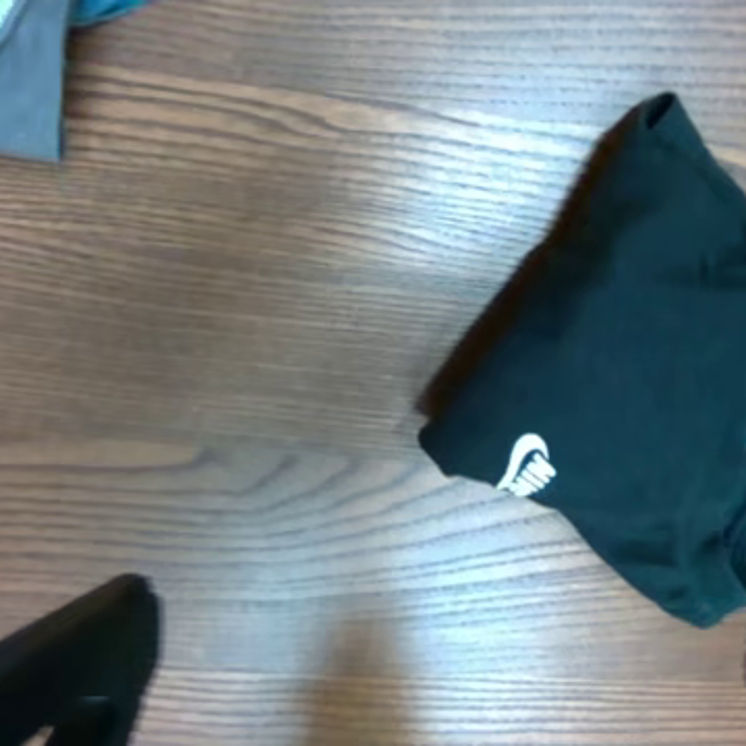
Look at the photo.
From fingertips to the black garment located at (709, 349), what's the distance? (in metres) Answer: Approx. 0.257m
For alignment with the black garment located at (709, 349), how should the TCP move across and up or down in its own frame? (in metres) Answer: 0.118m right; 0.057m down
